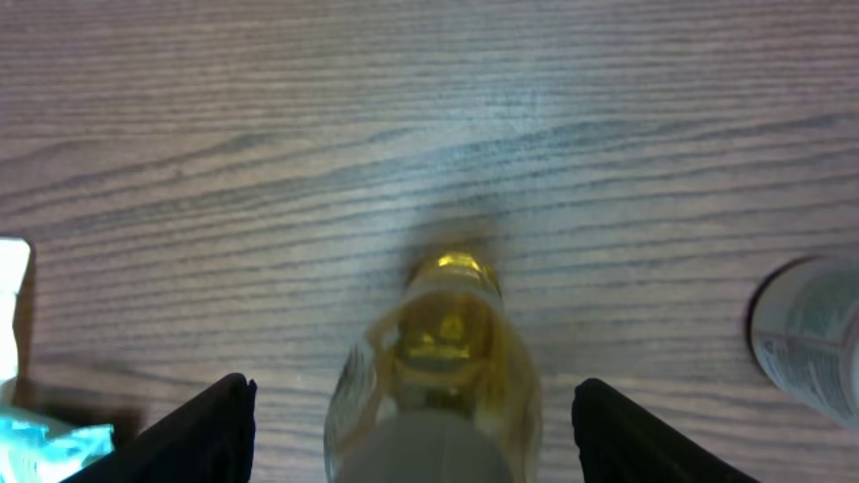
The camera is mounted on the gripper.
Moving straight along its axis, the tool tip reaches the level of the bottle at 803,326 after 0.07 m.
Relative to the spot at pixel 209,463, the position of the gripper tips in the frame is higher.
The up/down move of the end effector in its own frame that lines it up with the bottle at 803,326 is 0.03 m down.
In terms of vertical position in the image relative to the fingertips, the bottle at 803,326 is further up.
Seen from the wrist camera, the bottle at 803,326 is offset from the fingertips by 0.15 m right.
